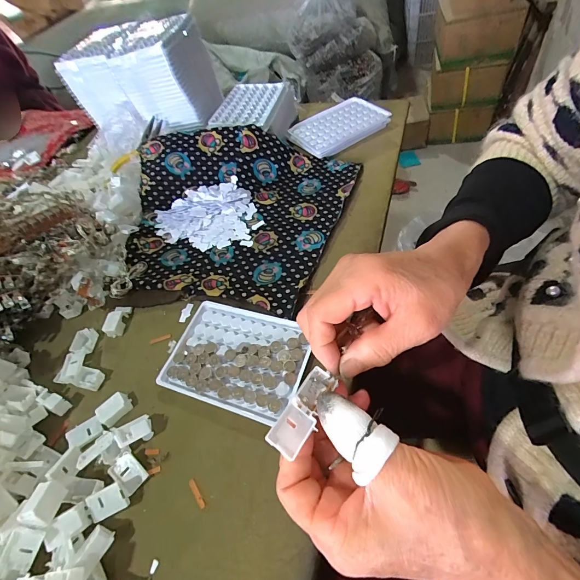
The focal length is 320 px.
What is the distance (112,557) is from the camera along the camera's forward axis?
22.3cm

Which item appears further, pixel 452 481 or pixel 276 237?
pixel 276 237

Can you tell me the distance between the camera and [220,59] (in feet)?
5.03

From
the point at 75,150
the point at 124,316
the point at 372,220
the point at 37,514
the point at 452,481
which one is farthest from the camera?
the point at 75,150

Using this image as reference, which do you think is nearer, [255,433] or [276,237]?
[255,433]

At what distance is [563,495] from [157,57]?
58.4 cm

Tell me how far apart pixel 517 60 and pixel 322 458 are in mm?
2117

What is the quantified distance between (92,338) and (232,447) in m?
0.20

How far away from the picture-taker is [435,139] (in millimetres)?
1618

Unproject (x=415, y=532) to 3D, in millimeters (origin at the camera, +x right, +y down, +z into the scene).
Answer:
(55, 108, 141)

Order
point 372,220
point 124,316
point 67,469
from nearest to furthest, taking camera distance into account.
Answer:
point 67,469
point 124,316
point 372,220

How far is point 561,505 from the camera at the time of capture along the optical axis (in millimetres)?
209

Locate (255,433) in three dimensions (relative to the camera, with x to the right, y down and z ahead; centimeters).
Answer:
(-2.7, 11.5, 25.5)

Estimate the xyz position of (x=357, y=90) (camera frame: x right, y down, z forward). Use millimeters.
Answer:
(297, -878, 1396)

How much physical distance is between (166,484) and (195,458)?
2.7 centimetres

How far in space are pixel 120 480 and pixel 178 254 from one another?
0.24 metres

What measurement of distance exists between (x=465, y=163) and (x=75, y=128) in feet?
5.50

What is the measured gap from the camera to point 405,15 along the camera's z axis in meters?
2.08

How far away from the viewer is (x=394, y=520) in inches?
5.69

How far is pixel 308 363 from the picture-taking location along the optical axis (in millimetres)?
276

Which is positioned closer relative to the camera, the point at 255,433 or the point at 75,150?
the point at 255,433

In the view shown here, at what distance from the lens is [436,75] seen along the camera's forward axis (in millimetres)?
1452

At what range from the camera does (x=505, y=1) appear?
4.061 ft
